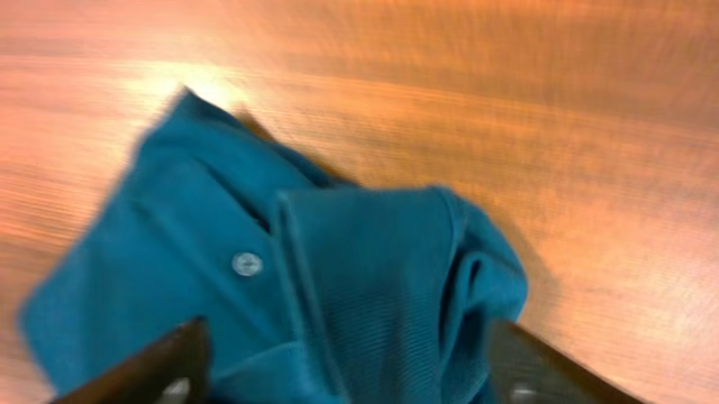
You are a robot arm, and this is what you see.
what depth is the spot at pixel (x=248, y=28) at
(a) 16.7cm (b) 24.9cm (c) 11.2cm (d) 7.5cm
(b)
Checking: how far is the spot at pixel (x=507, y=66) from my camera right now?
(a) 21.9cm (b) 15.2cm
(a)
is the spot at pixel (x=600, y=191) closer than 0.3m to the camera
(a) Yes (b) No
(a)
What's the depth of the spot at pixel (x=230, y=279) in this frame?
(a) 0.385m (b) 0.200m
(b)
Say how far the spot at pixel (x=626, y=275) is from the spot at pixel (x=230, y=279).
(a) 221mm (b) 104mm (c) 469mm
(a)
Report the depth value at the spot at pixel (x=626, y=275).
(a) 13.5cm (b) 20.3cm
(b)
